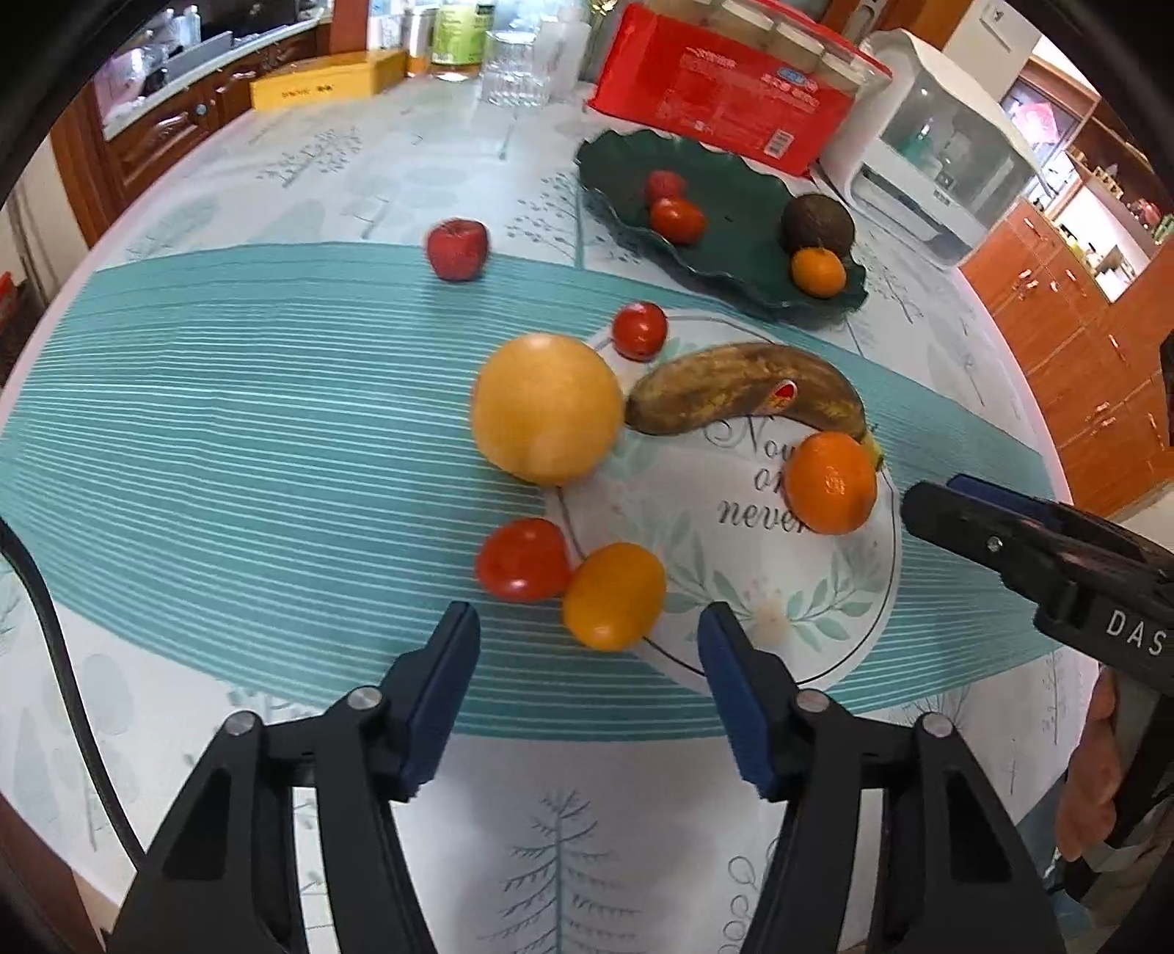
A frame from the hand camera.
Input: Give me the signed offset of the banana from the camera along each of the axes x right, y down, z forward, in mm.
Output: 75, -52, 182
